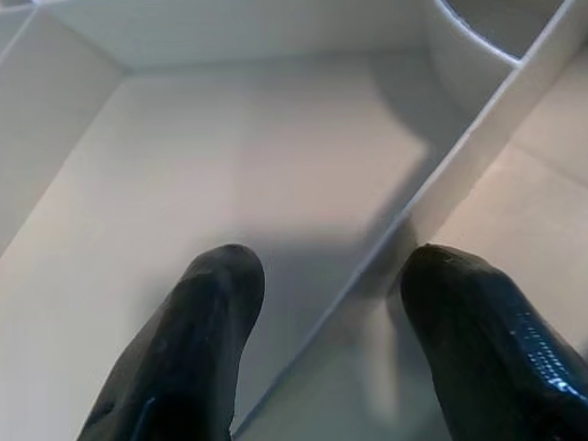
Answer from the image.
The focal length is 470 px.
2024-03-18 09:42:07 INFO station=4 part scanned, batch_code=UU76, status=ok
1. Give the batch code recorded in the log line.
The batch code is UU76.
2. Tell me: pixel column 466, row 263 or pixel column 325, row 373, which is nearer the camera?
Pixel column 466, row 263 is nearer the lens.
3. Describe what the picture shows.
Two dark, shiny gripper fingers are held apart on either side of a thin pale divider running diagonally across a smooth whitish surface, with a rounded, cup-like form at the top right.
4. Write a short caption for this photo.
Gripper over a pale divider
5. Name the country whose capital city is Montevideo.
Montevideo is the capital of Uruguay.
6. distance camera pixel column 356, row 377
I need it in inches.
Roughly 4.2 inches from the viewpoint.
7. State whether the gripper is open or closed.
The gripper is open.
